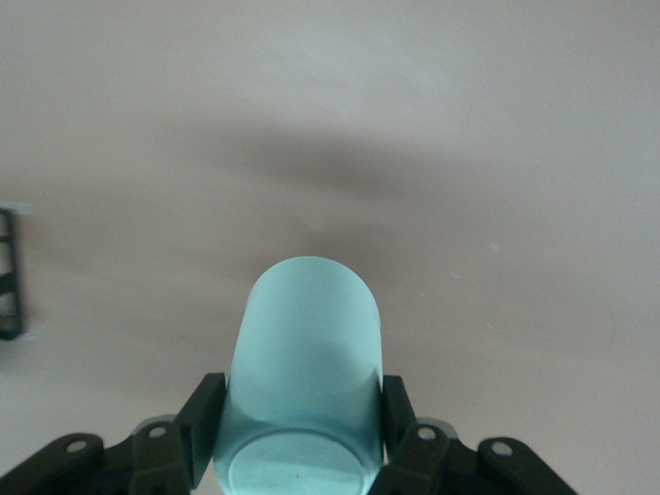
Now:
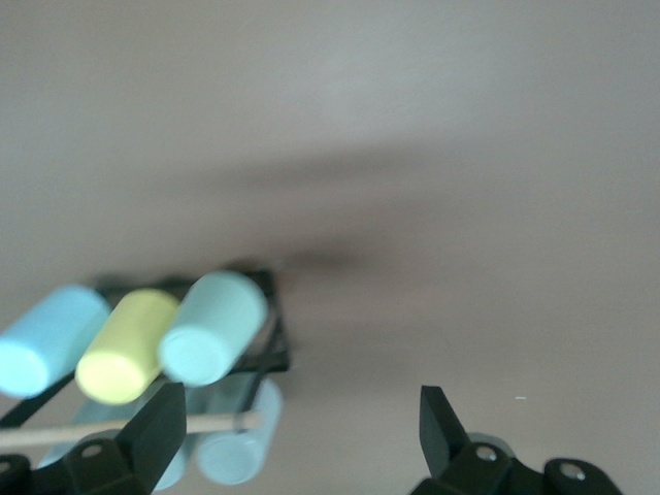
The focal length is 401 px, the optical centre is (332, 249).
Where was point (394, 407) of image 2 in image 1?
[143, 418]
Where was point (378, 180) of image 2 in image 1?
[168, 143]
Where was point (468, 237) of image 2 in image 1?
[264, 248]
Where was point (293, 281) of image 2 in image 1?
[41, 232]
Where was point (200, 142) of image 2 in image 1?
out of view
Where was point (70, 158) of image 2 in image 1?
out of view
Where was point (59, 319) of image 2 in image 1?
out of view
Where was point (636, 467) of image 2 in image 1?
out of view
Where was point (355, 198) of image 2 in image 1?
[135, 155]
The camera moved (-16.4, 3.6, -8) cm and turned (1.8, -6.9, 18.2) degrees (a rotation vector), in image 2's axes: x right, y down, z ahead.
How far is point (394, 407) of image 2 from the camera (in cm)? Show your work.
In image 1: (143, 418)
Lens distortion: small
Corrected for the turn = (143, 418) rotated by (-1.8, 6.9, -18.2) degrees = (257, 468)
Disparity in x = 257 − 394 = -137 px
Pixels from centre = 257 − 332 = -75 px
Depth = (focal length × move right − pixels from centre × move ahead) ÷ disparity = (401 × (-16.4) − (-75) × (-8)) ÷ (-137) = (-6576.4 − 600) ÷ (-137) = -7176.4 ÷ (-137) = 52.4 cm
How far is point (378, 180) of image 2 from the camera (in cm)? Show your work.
In image 1: (168, 143)
Lens distortion: small
Corrected for the turn = (168, 143) rotated by (-1.8, 6.9, -18.2) degrees = (201, 207)
Disparity in x = 201 − 378 = -177 px
Pixels from centre = 201 − 332 = -131 px
Depth = (focal length × move right − pixels from centre × move ahead) ÷ disparity = (401 × (-16.4) − (-131) × (-8)) ÷ (-177) = (-6576.4 − 1048) ÷ (-177) = -7624.4 ÷ (-177) = 43.1 cm
